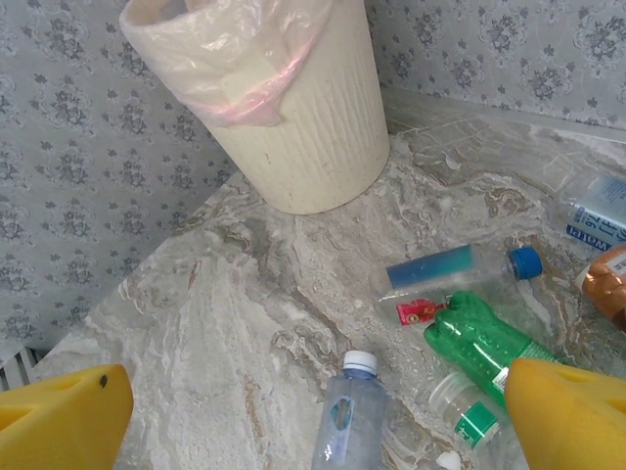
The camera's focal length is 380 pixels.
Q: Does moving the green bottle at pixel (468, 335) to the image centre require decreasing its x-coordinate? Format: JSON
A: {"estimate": "yes"}
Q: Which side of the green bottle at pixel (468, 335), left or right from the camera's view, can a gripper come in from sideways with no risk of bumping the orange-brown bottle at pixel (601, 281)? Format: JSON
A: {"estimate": "left"}
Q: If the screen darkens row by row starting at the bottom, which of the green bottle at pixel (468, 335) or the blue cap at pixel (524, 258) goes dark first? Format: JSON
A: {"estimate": "the green bottle"}
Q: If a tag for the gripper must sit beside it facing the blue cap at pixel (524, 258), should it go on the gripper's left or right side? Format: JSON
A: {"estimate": "right"}
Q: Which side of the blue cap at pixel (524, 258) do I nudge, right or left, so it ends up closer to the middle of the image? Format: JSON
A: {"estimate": "right"}
